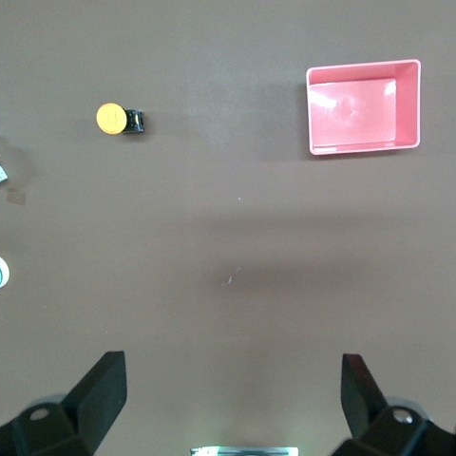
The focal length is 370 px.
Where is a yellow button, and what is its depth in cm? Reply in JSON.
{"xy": [110, 114], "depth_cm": 47.1}
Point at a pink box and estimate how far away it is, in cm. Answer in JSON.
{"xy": [364, 104], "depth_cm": 53.5}
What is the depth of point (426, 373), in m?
0.63
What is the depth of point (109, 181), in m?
0.57
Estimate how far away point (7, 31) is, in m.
0.52
